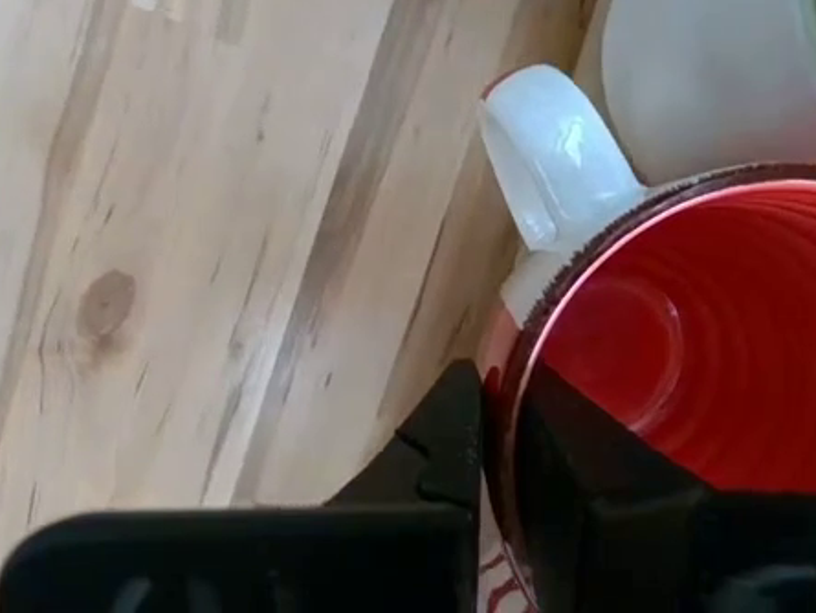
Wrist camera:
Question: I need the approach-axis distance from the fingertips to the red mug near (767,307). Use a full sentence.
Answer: Depth-wise, along the approach, the red mug near (767,307) lies in front of the fingers by 0.024 metres.

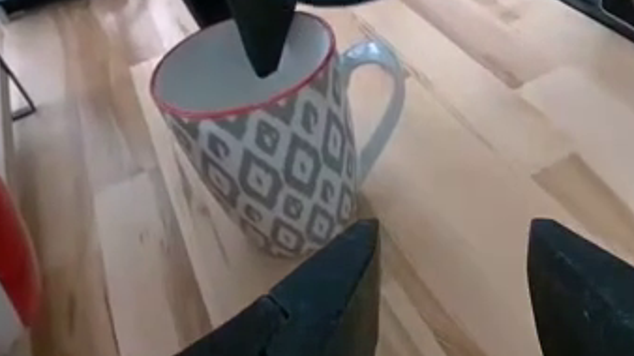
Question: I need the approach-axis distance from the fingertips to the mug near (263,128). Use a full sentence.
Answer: Depth-wise, along the approach, the mug near (263,128) lies in front of the fingers by 0.142 metres.

